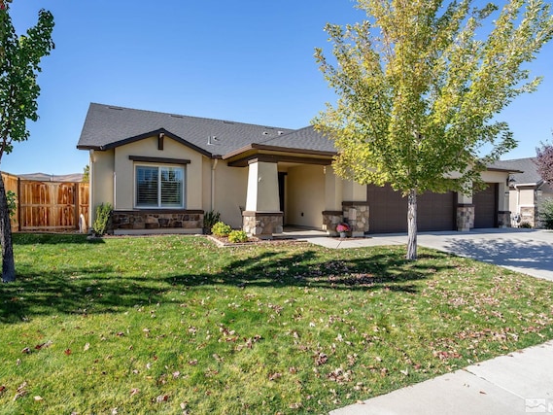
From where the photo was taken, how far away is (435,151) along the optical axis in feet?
24.4

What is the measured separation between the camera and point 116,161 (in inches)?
451

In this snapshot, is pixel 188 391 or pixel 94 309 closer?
pixel 188 391

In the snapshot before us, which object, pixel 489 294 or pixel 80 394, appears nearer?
pixel 80 394

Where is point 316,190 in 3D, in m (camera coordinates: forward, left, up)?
(14.20, -1.72, 0.72)

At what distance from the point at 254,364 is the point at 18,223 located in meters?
13.5

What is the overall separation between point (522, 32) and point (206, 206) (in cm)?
1084

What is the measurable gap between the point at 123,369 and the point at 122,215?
924cm

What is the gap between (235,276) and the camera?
22.0ft

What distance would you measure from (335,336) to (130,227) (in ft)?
31.5

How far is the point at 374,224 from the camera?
13.5m

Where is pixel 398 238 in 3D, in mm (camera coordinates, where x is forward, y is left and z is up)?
(12104, -4494, -1142)

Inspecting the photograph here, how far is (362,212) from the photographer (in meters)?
12.7

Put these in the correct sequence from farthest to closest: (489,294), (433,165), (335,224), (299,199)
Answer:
(299,199)
(335,224)
(433,165)
(489,294)

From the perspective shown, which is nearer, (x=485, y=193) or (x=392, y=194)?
(x=392, y=194)

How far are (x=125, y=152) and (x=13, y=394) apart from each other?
32.7 feet

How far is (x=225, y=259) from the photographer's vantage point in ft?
26.4

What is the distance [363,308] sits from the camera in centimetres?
510

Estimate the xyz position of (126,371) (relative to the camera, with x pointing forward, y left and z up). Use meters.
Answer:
(3.22, 1.48, -1.62)

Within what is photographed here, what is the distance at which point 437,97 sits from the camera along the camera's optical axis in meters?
8.27

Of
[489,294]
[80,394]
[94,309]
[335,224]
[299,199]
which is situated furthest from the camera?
[299,199]

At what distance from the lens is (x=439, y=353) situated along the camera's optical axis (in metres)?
3.87

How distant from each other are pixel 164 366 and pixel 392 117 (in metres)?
6.98
